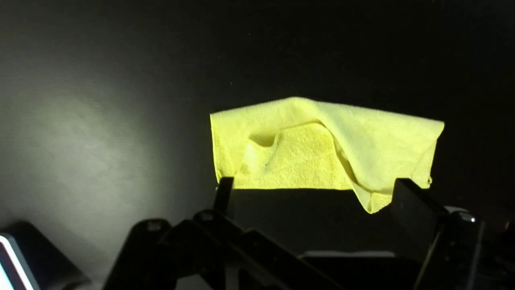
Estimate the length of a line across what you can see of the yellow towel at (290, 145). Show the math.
Actual size ≈ 36.1 cm
Endpoints: (212, 131), (429, 171)
Apparent size = √((429 − 212)² + (171 − 131)²) = 221 px
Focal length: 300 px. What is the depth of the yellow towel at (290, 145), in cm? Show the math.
Distance = focal length × actual size / apparent size = 300 × 36.1 / 221 = 49.0 cm
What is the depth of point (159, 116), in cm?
45.1
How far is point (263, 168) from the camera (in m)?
0.472
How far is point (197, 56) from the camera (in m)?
0.425
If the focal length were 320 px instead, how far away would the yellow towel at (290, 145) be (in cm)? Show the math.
Distance = focal length × actual size / apparent size = 320 × 36.1 / 221 = 52.3 cm
